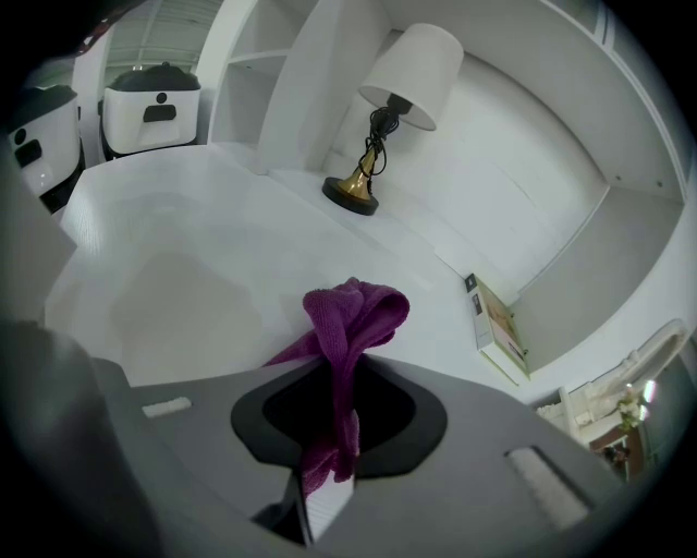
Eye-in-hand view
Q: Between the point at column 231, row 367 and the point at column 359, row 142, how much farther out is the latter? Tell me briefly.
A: About 29.0 cm.
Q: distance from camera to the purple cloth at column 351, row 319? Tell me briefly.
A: It's roughly 8.3 cm from the lens.
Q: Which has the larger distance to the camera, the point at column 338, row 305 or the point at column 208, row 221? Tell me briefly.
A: The point at column 208, row 221 is deeper.
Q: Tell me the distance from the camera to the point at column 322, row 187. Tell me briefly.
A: 32.0 cm or so.
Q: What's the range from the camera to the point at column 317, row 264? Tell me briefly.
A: About 19.5 cm from the camera.
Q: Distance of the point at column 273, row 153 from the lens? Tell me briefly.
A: Around 28.4 cm.
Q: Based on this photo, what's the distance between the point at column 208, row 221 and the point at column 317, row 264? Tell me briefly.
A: About 15.0 cm.
